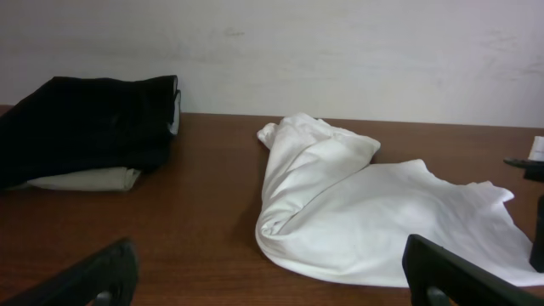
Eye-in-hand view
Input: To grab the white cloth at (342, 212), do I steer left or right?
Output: right
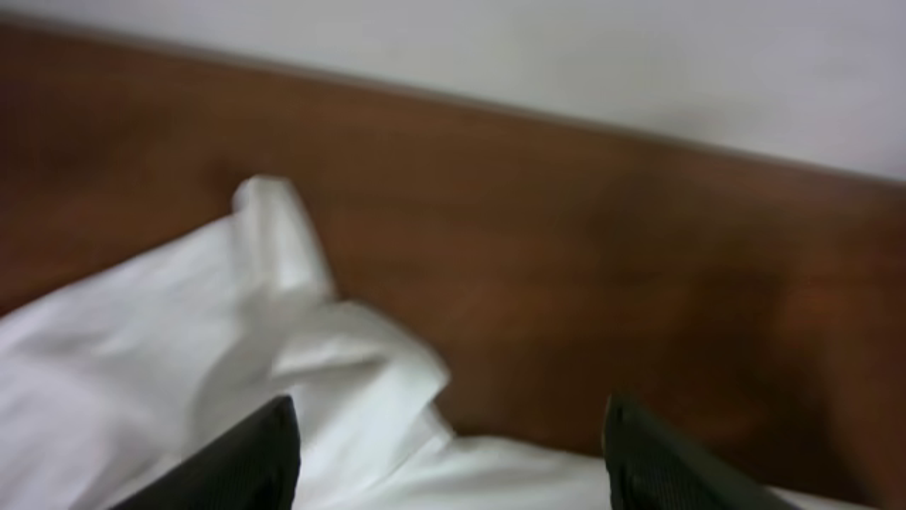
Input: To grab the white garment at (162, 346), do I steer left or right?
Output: left
